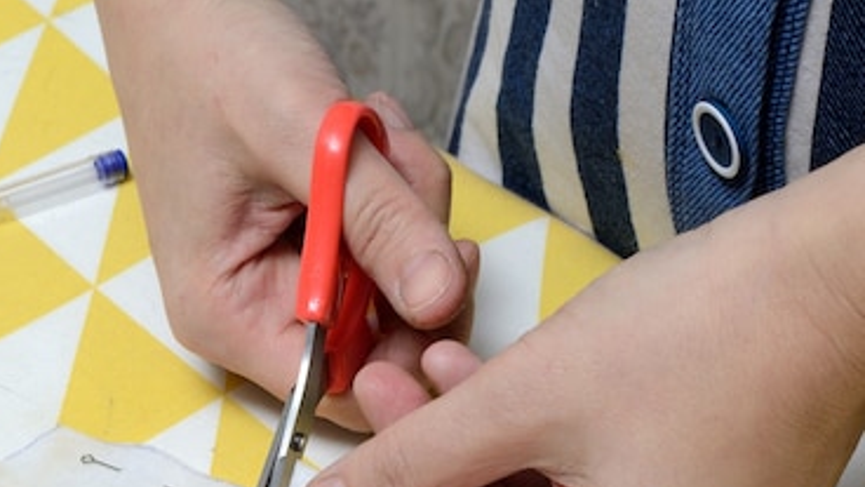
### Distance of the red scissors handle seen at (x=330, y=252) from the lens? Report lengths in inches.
23.4 inches.

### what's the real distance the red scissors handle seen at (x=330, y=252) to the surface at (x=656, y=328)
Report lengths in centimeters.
About 9.0 centimeters apart.

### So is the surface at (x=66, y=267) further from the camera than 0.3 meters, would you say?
Yes.

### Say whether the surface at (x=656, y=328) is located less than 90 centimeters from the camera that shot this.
Yes.

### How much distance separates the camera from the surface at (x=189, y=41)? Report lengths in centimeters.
Estimated at 63.4 centimeters.

